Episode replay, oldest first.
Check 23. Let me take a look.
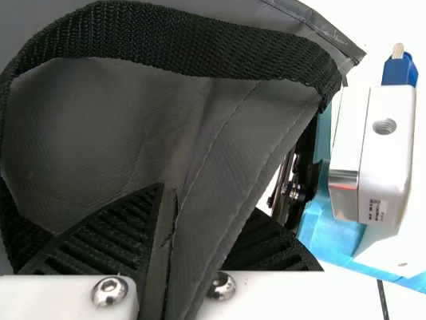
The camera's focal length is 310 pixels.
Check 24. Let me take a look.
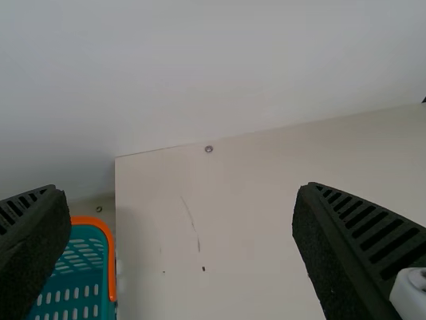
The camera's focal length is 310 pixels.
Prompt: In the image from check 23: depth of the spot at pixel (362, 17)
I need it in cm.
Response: 55.0 cm.

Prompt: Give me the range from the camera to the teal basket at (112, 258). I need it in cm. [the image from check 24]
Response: 40.1 cm.

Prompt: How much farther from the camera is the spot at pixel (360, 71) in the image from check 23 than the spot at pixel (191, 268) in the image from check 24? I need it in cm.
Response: 14.9 cm.

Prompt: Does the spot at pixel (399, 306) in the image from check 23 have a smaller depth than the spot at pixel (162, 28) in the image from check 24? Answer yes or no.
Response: No.

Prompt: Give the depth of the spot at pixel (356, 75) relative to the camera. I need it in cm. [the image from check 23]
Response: 58.2 cm.

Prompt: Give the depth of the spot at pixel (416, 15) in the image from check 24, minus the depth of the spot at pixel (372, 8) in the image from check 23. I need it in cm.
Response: -10.1 cm.

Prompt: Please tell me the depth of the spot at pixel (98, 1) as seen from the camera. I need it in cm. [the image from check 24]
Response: 33.3 cm.

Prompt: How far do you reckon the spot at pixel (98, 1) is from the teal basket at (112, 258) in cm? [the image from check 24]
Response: 30.9 cm.

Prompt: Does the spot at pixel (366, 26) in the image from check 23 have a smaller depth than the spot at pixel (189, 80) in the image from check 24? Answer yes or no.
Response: No.

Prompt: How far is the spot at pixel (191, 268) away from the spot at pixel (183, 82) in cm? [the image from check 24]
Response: 26.7 cm.

